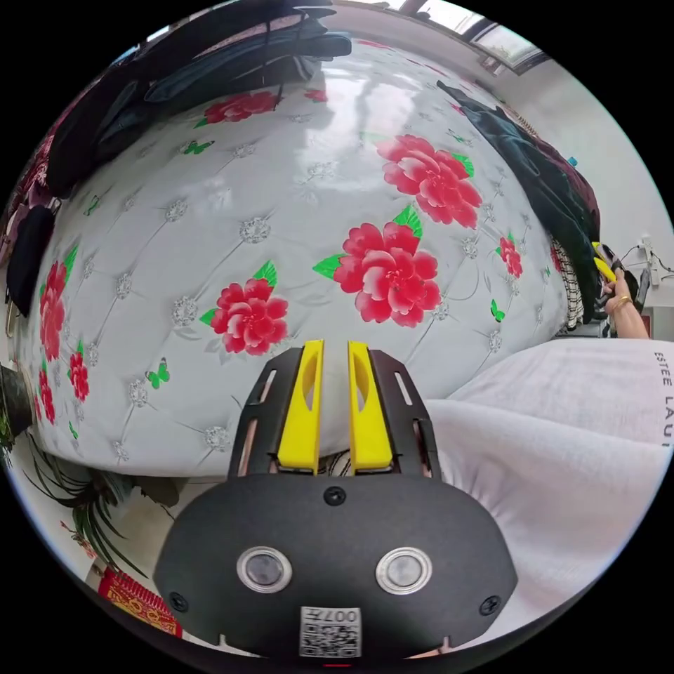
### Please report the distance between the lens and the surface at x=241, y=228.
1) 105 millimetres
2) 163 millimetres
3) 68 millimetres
2

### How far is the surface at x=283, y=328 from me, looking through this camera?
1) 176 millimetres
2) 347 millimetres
1

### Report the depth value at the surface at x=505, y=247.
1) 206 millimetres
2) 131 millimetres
1

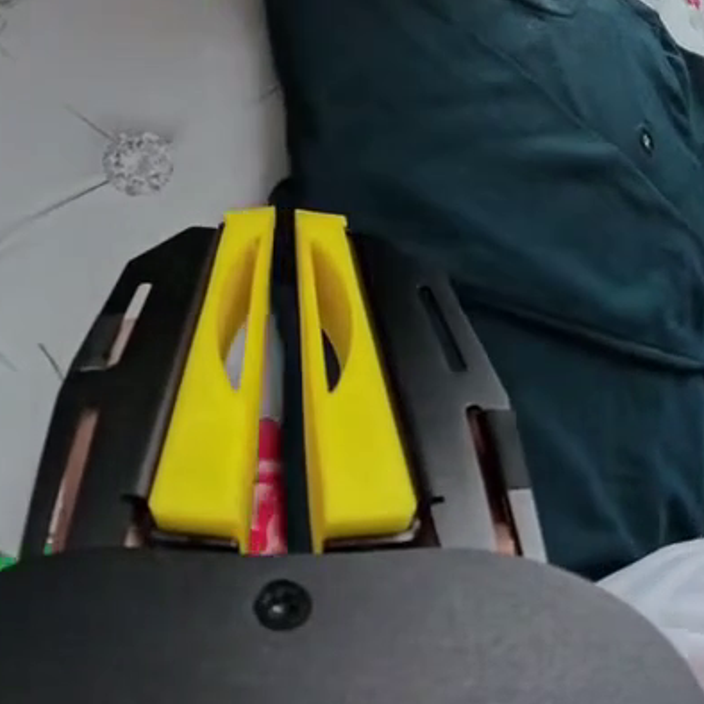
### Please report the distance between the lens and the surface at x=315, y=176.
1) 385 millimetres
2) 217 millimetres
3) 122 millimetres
2

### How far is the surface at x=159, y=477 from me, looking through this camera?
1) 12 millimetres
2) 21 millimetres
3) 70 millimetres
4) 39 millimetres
3

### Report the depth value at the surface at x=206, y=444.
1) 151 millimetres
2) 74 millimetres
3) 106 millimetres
2

